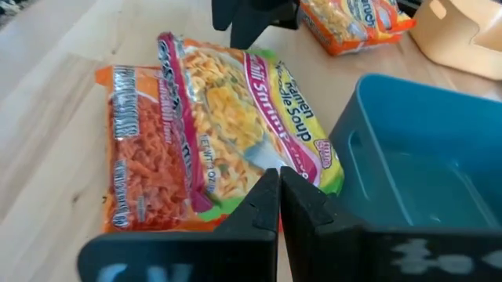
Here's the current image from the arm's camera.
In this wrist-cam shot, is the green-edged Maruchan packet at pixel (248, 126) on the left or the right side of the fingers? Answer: left
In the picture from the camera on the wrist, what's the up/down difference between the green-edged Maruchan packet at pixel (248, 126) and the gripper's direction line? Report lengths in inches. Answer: up 0.4 inches
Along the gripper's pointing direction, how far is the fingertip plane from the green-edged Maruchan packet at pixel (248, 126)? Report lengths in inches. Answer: roughly 2.1 inches
